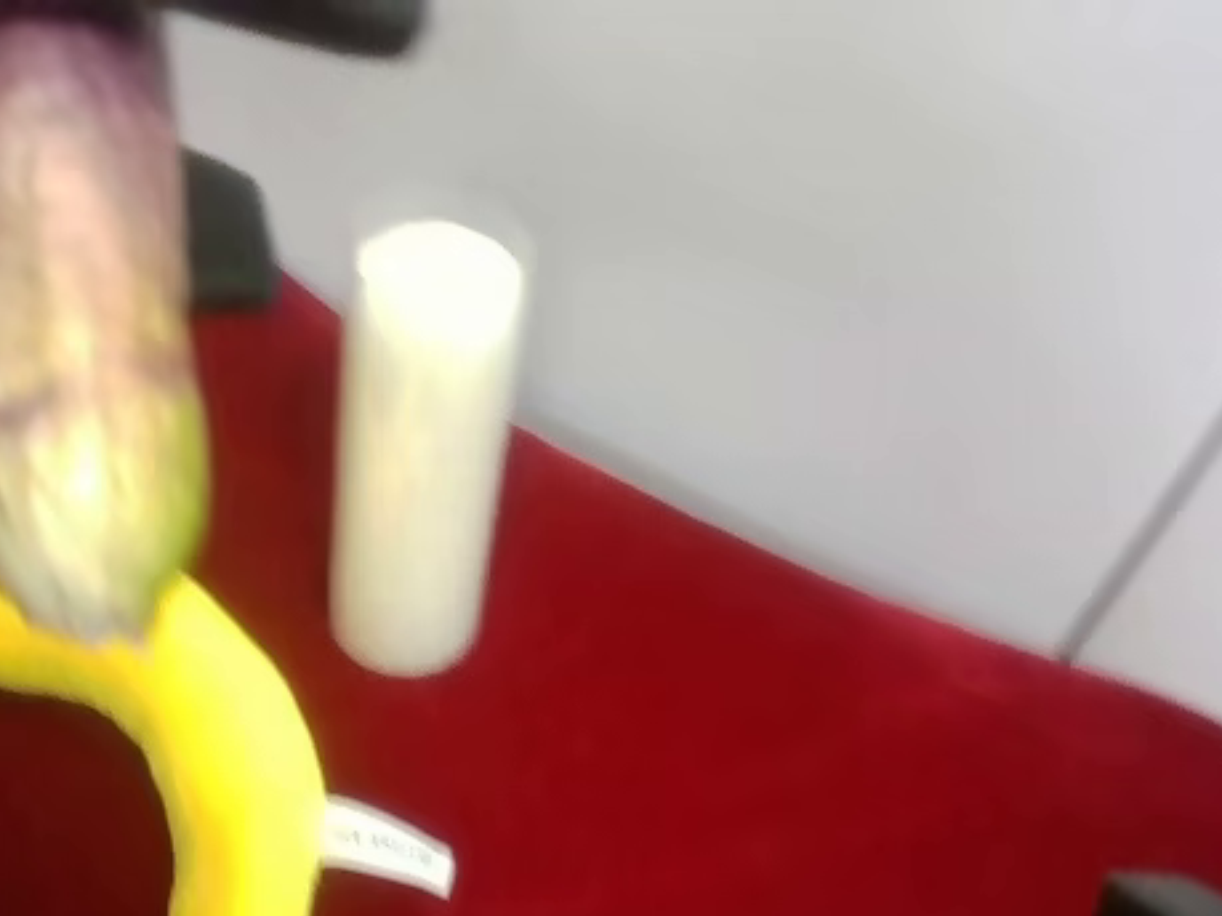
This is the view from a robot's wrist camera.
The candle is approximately 4.7 cm in width.
